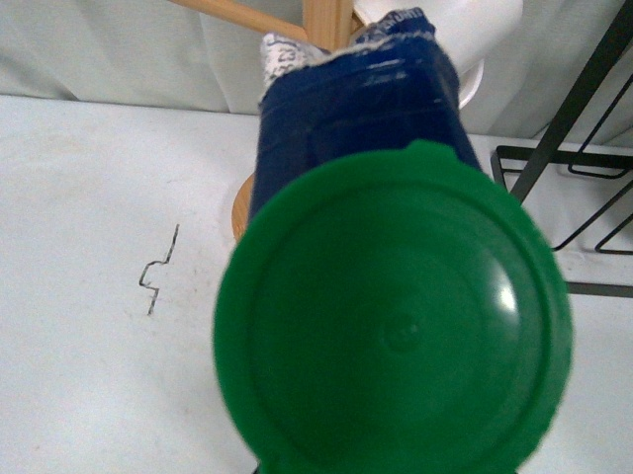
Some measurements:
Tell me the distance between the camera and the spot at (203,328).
About 9.4in
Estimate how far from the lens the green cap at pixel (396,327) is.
About 2.1in
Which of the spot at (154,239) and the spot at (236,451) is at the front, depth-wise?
The spot at (236,451)
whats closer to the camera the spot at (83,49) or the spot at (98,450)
The spot at (98,450)
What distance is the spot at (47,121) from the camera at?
About 13.8in
